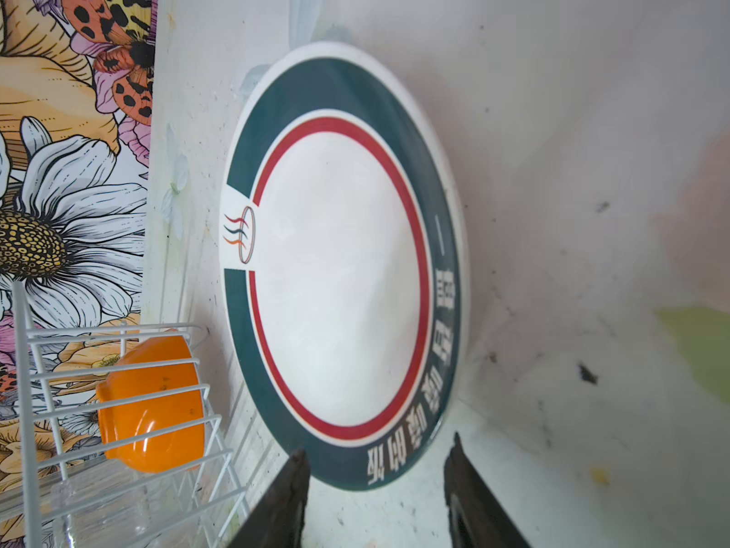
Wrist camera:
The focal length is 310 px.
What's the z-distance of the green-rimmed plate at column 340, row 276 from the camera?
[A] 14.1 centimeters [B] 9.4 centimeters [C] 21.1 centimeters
[A] 14.1 centimeters
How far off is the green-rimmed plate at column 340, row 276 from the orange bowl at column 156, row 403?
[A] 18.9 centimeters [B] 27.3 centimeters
[A] 18.9 centimeters
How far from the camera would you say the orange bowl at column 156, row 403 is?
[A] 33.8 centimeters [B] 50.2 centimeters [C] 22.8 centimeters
[C] 22.8 centimeters
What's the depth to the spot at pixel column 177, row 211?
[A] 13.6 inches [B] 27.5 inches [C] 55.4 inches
[A] 13.6 inches
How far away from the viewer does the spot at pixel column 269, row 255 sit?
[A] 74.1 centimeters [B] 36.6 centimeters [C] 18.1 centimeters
[C] 18.1 centimeters
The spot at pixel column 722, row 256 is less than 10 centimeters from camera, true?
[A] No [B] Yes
[B] Yes
